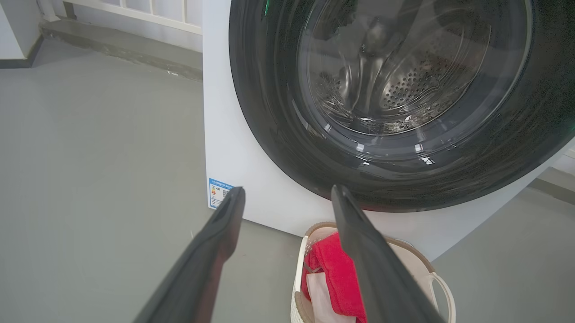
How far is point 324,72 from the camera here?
1.198 ft

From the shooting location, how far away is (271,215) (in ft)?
1.86

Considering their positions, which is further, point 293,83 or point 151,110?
point 151,110

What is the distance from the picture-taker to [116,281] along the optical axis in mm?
452

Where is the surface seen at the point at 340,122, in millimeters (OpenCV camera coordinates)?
(99, -62, 406)

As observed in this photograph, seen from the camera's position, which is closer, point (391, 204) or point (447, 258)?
point (391, 204)

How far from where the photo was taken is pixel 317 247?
48.4cm

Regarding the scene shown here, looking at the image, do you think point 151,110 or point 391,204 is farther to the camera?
point 151,110

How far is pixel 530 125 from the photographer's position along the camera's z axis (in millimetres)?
279

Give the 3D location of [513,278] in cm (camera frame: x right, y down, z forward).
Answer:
(70.0, 37.7, 63.5)

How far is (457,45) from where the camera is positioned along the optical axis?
0.30 m

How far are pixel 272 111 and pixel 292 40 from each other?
4.31 inches

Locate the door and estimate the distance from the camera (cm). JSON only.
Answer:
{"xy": [382, 179], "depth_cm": 39.0}

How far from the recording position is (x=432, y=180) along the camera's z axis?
1.191 ft

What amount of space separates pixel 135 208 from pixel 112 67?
0.99 meters

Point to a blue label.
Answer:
(220, 192)

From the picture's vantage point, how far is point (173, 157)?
2.493 feet

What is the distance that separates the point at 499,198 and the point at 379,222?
8.82 inches

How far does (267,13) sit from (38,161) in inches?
32.77
